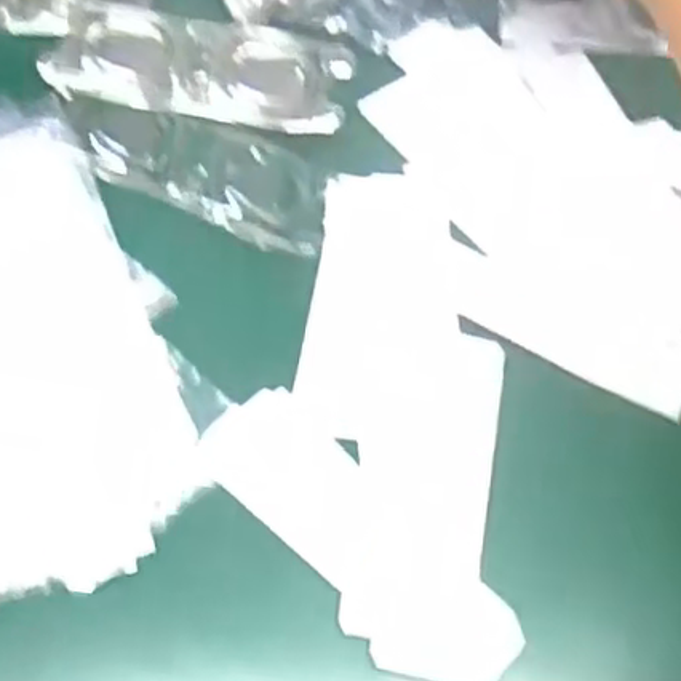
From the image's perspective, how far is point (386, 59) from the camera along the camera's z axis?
531mm

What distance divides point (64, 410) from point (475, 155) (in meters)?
0.234

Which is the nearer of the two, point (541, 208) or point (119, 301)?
point (119, 301)

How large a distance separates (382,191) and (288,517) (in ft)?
0.568

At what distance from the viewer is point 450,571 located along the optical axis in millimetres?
382

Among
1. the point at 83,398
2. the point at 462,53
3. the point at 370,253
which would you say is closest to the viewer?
the point at 83,398

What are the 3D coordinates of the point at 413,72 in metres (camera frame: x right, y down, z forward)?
(0.036, -0.137, 0.533)

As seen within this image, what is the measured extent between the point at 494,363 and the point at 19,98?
0.281 meters

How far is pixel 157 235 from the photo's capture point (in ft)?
1.631

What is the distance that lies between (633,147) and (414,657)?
274 millimetres

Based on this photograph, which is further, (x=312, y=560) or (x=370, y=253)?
(x=370, y=253)

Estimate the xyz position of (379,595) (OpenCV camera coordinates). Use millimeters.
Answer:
(14, 95, 374)

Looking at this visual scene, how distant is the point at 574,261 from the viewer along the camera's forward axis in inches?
18.55

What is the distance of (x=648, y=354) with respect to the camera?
0.442 meters

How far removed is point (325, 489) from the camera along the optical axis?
0.398 m

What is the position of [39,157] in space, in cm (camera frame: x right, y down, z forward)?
(-14.8, -9.0, 48.9)

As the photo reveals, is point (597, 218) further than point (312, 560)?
Yes

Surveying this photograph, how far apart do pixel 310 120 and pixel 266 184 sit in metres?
0.048

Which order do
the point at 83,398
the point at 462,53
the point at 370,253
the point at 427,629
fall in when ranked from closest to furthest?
the point at 427,629
the point at 83,398
the point at 370,253
the point at 462,53

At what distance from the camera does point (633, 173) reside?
49.6 cm

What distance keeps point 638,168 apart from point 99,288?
259 millimetres

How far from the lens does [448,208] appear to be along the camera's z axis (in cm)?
48.3

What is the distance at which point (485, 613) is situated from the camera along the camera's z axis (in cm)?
37.5
